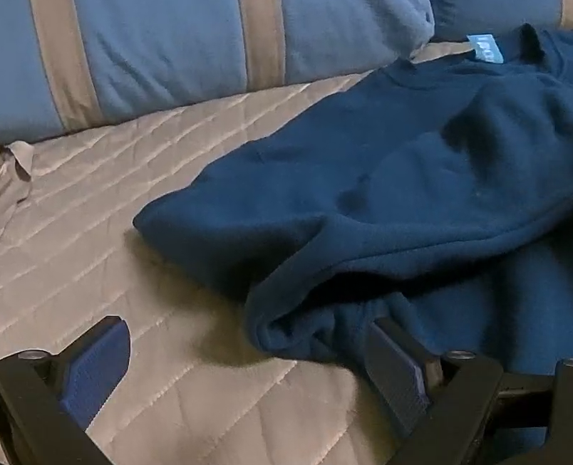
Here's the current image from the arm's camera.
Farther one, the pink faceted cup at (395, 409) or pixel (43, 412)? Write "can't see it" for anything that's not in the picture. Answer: can't see it
depth of the navy sweatshirt at (467, 174)
Write "can't see it" for anything that's not in the picture. Answer: 0.301 metres.
